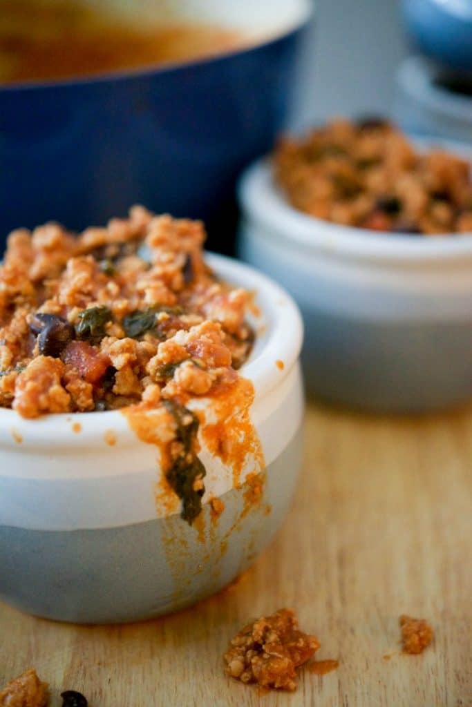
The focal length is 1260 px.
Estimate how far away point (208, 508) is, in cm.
37.0
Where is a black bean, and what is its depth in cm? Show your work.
Location: (52, 333)
Opposite edges: (36, 313), (63, 349)
Apparent size = √((63 − 36)² + (349 − 313)²) = 45 px
Physical size ≈ 1.4 cm
Distance from the camera = focal length × physical size ÷ apparent size = 1260 × 1.4 ÷ 45 = 39.2 cm
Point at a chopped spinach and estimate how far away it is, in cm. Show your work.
Location: (186, 462)
Opposite edges: (179, 403), (190, 525)
Apparent size = √((190 − 179)² + (525 − 403)²) = 122 px
Physical size ≈ 3.5 cm
Distance from the camera = focal length × physical size ÷ apparent size = 1260 × 3.5 ÷ 122 = 36.1 cm
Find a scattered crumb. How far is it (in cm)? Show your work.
Location: (270, 651)
Opposite edges: (226, 672), (314, 636)
Apparent size = √((314 − 226)² + (672 − 636)²) = 95 px
Physical size ≈ 2.9 cm
Distance from the camera = focal length × physical size ÷ apparent size = 1260 × 2.9 ÷ 95 = 38.5 cm
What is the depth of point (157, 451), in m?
0.36
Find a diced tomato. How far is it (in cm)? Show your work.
Location: (86, 360)
Opposite edges: (65, 347), (104, 373)
Apparent size = √((104 − 65)² + (373 − 347)²) = 47 px
Physical size ≈ 1.4 cm
Distance from the camera = focal length × physical size ÷ apparent size = 1260 × 1.4 ÷ 47 = 37.5 cm
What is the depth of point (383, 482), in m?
0.47
